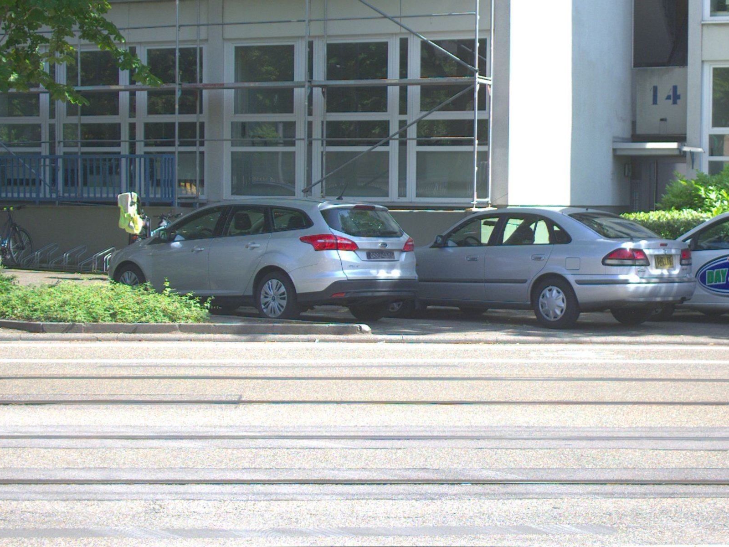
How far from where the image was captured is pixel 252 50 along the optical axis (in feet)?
94.2

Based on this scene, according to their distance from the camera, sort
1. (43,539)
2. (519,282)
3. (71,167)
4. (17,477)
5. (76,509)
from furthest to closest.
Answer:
(71,167), (519,282), (17,477), (76,509), (43,539)

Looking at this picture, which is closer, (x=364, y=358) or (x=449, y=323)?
(x=364, y=358)

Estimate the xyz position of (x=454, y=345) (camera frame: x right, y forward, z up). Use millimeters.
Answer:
(957, 16532, -754)

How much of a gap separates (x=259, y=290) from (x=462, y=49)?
1227 centimetres

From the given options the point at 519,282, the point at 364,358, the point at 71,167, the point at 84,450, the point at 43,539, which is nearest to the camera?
the point at 43,539

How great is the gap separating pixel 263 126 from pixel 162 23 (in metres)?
2.76

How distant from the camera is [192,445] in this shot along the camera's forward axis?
378 inches

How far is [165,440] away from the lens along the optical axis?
9.77m

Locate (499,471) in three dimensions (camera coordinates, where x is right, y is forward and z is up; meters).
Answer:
(0.76, 8.81, -1.11)

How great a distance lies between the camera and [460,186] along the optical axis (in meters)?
26.8

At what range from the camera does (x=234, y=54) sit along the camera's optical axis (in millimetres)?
28355

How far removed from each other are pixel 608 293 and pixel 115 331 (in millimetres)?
5561

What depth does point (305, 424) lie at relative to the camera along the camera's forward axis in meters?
10.3

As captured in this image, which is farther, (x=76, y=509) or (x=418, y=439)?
(x=418, y=439)

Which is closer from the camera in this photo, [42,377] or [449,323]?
[42,377]

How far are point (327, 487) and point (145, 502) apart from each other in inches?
38.4

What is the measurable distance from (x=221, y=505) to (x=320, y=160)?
1910 centimetres

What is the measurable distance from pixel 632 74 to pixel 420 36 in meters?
6.98

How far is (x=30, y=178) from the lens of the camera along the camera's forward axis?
3080 centimetres

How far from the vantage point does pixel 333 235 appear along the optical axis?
17874 millimetres

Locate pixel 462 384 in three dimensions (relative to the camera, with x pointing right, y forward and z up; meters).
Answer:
(0.80, 12.77, -0.90)

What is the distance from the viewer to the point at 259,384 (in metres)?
12.6
